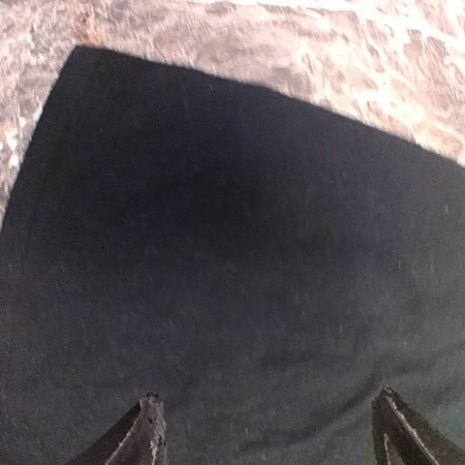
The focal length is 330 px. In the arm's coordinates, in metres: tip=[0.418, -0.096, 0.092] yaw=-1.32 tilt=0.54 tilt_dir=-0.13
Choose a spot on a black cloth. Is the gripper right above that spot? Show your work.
Black cloth: pixel (224, 247)
Where the gripper would land: (237, 349)
Error right in the picture: about -0.006 m
Error up in the picture: about 0.053 m
Picture right, in the arm's axes = (cos(yaw), sin(yaw)) = (cos(-1.32), sin(-1.32)) = (0.248, -0.969)
Picture up, in the arm's axes = (-sin(yaw), cos(yaw)) = (0.969, 0.248)
Move = error right * picture right + error up * picture up = -0.006 * (0.248, -0.969) + 0.053 * (0.969, 0.248) = (0.050, 0.019) m
New position = tip + move = (0.418, -0.096) + (0.050, 0.019) = (0.468, -0.077) m
Length of the move = sqrt(0.050^2 + 0.019^2) = 0.053 m
Lined up (within 0.02 m)? 0.053 >= 0.02, so no
